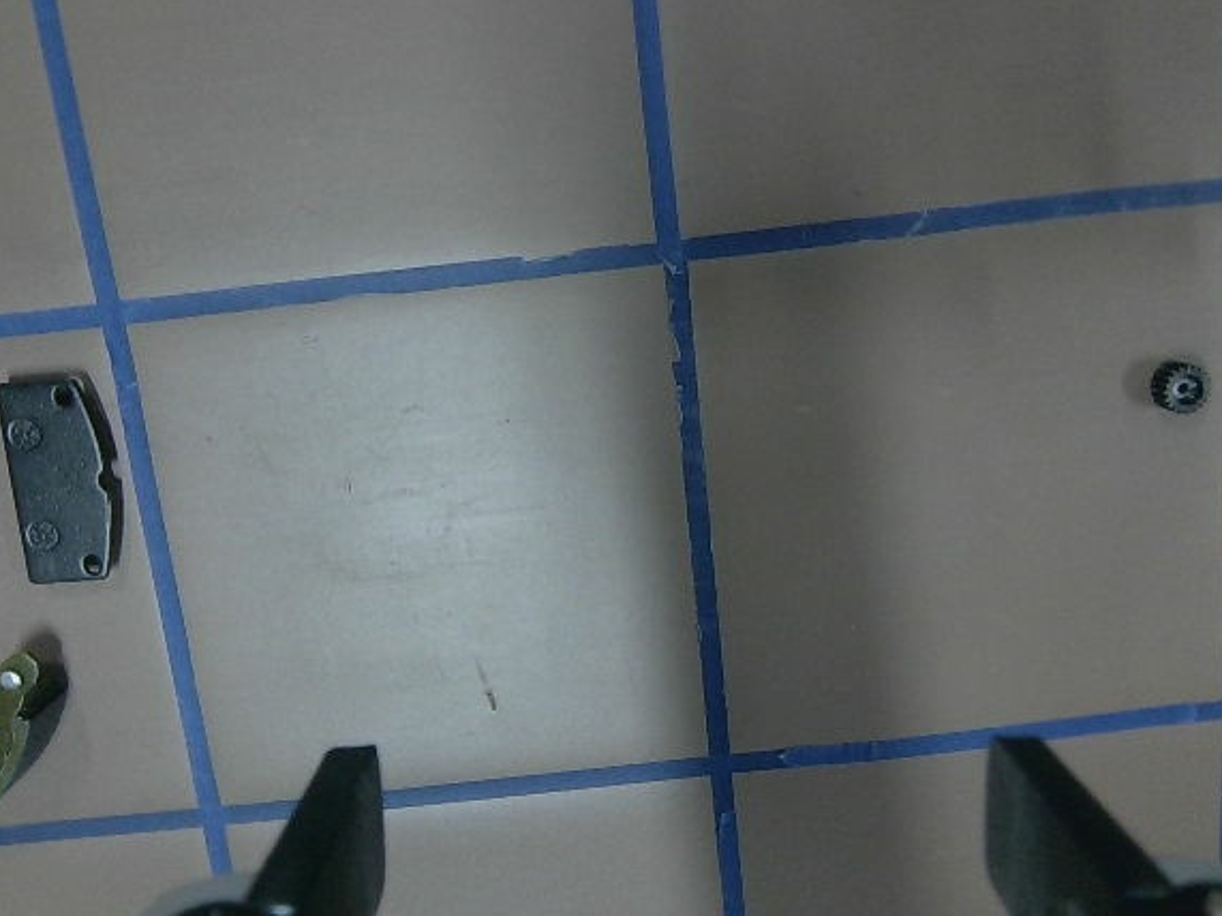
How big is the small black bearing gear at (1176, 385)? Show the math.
Actual size ≈ 2.4 cm
Opposite edges: (1152, 378), (1205, 395)
Size in pixels = √((1205 - 1152)² + (395 - 378)²) = 56 px
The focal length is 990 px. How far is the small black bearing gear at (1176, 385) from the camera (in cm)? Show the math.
Depth = focal length × actual size / size in pixels = 990 × 2.4 / 56 = 42.4 cm
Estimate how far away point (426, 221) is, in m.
0.415
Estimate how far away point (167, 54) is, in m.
0.401
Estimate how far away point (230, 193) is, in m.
0.412
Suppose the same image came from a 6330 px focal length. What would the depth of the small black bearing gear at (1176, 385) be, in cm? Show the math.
Depth = focal length × actual size / size in pixels = 6330 × 2.4 / 56 = 271.3 cm
